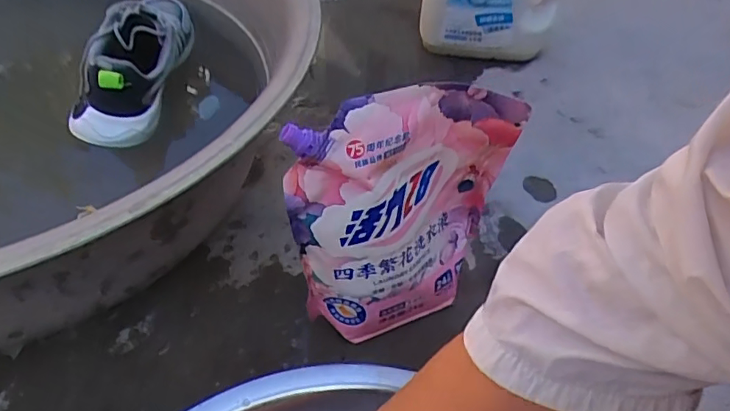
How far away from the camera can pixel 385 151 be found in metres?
0.437

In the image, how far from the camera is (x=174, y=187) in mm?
399

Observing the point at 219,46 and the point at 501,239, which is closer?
the point at 501,239

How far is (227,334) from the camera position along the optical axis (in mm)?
566

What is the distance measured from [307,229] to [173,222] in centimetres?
12.4

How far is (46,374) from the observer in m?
0.534

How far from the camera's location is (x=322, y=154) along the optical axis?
0.421 meters

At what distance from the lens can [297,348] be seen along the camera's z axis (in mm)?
561

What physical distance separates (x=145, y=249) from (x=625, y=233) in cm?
40.2

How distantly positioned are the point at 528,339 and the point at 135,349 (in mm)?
434

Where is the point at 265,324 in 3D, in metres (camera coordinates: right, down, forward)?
(-0.104, 0.124, 0.573)

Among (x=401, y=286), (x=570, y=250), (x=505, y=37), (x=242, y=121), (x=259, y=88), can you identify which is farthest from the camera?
(x=505, y=37)

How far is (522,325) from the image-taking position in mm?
264

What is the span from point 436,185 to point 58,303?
0.348 metres

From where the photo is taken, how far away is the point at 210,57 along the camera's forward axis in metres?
0.832

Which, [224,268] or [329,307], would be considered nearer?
[329,307]

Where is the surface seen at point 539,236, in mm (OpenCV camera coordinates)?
(91, 16, 287)

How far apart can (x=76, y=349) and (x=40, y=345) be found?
1.47 inches

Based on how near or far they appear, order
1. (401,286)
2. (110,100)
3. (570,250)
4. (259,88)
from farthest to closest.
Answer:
(259,88) → (110,100) → (401,286) → (570,250)

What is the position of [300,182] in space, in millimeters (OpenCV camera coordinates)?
(-52, -19, 440)

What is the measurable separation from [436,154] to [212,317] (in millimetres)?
292

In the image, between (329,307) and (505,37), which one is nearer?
(329,307)

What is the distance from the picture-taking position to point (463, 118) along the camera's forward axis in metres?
0.467
